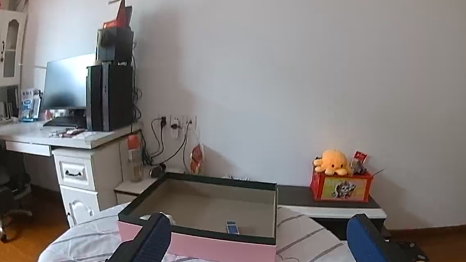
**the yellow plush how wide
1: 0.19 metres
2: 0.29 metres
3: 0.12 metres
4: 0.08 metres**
1

